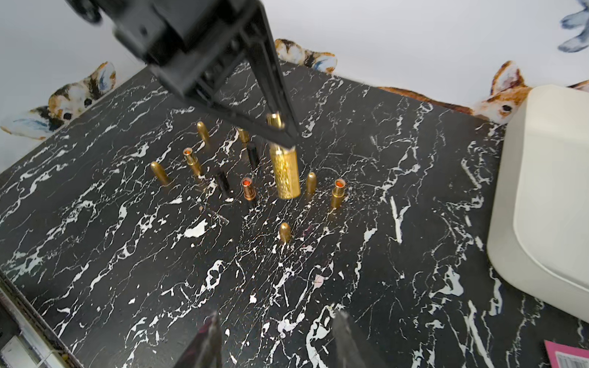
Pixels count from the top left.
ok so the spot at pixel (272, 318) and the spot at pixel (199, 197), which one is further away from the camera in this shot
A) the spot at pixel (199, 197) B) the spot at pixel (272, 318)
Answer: A
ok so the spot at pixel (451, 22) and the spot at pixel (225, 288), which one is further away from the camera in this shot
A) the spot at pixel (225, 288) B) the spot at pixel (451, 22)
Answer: B
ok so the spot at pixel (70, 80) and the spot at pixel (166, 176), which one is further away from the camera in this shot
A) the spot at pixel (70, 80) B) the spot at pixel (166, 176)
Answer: A
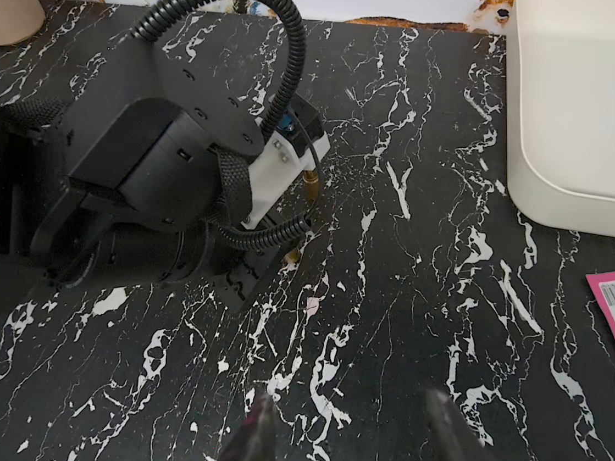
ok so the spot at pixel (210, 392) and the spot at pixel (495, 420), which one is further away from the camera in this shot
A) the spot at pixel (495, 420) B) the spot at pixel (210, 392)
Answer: B
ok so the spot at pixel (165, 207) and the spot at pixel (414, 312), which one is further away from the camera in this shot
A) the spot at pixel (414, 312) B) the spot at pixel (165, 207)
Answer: A
